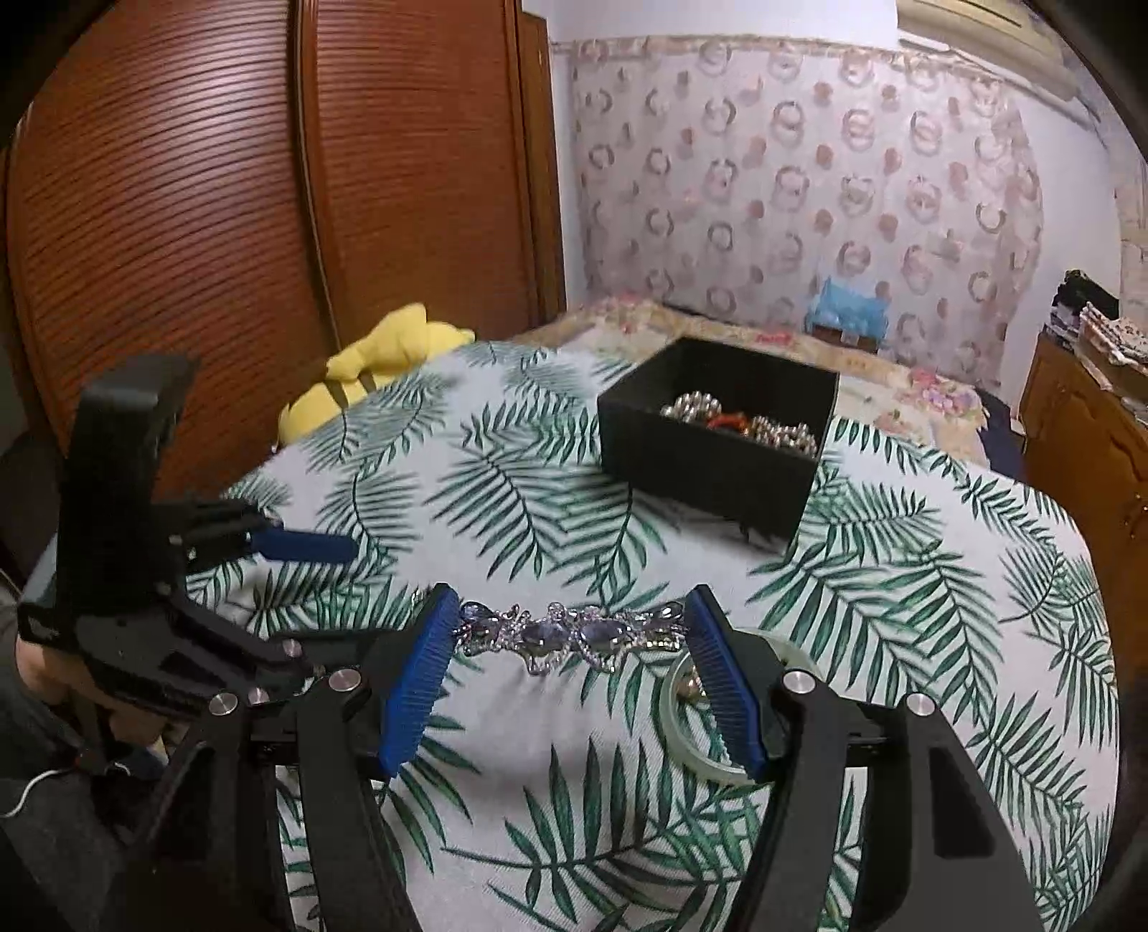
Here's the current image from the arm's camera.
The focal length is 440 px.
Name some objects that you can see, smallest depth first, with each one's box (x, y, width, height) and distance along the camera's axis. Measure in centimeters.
- pale green bangle: [659, 632, 165, 154], 14.7 cm
- black box: [598, 338, 241, 205], 22.4 cm
- yellow plush toy: [278, 304, 197, 142], 69.5 cm
- blue plastic bag: [805, 278, 84, 63], 158.6 cm

